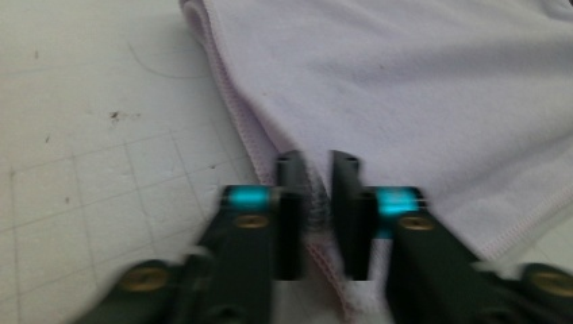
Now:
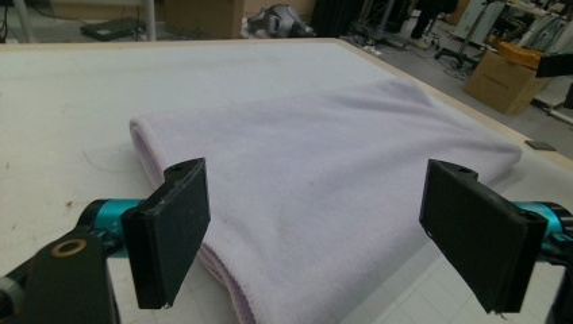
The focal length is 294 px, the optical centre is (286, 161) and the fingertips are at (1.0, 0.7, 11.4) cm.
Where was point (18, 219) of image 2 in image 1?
[52, 129]
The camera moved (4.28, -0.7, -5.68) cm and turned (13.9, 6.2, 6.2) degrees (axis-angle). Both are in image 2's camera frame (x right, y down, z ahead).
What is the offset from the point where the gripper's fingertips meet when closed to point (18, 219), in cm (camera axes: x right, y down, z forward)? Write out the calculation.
In image 1: (52, 129)
Lens distortion: small
Corrected for the turn = (52, 129) rotated by (-13.9, -6.2, -6.2) degrees = (-7, 232)
Parallax in x = -7 − 18 = -25 px
Pixels from centre = -7 − 286 = -293 px
Depth = (focal length × move right − pixels from centre × move ahead) ÷ parallax = (294 × 4.28 − (-293) × (-5.68)) ÷ (-25) = (1258.32 − 1664.24) ÷ (-25) = -405.92 ÷ (-25) = 16.2 cm
Right of the camera ≈ -15.0 cm
Down from the camera ≈ 3.2 cm
From the fingertips = (right, down, depth) − fingertips = (-15.0, 3.2, 16.2) − (1.0, 0.7, 11.4) = (-16.0, 2.5, 4.8) cm
Between the fingers? no
